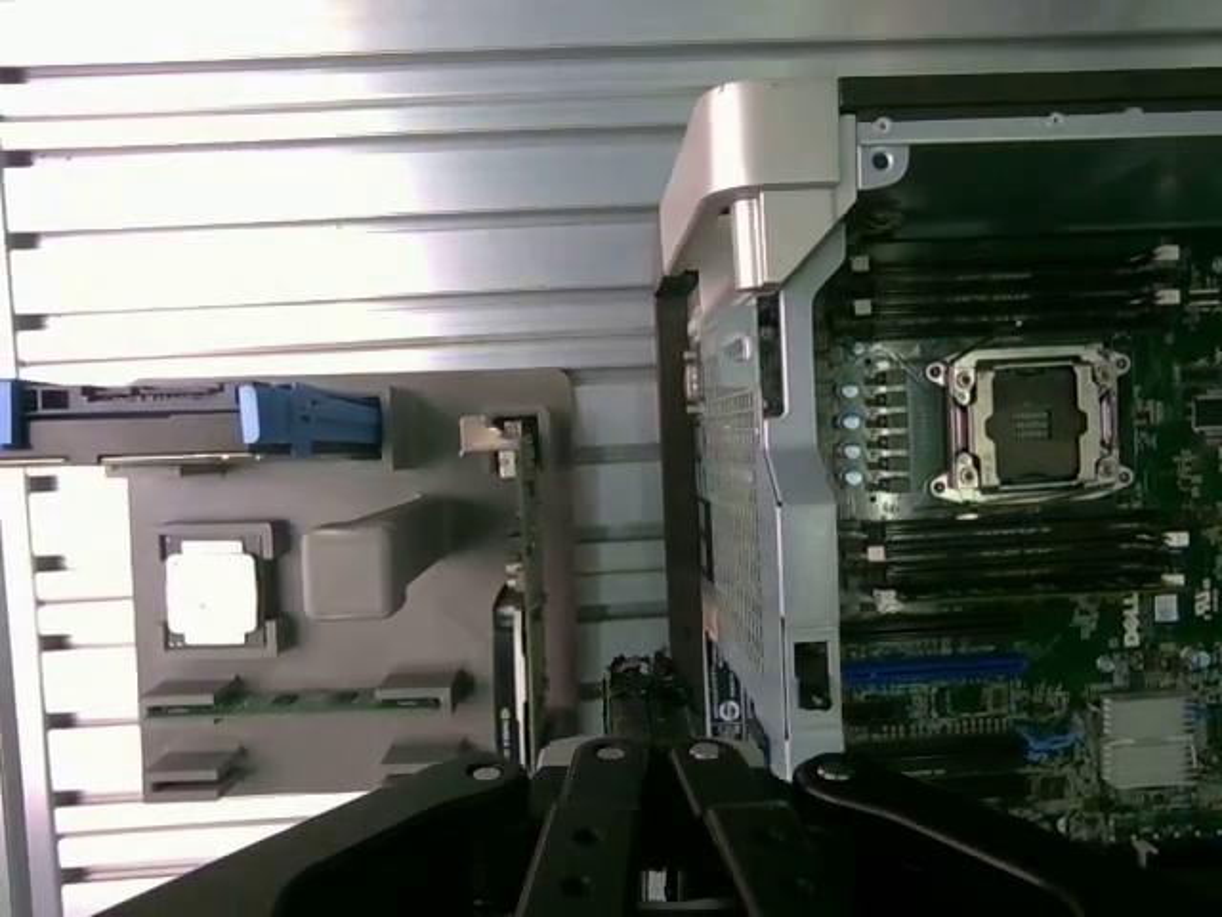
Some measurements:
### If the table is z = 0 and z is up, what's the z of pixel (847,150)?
It's 0.165 m up.

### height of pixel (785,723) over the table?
It's 0.165 m up.

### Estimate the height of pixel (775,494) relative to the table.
Its height is 0.164 m.

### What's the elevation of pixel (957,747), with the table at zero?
Its height is 0.016 m.

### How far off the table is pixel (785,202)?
It's 0.165 m up.

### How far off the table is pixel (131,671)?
Its height is 0.000 m.

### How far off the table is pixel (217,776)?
Its height is 0.032 m.

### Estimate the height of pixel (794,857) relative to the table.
It's 0.300 m up.

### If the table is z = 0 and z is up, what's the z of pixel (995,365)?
It's 0.020 m up.

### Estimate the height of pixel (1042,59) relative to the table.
Its height is 0.000 m.

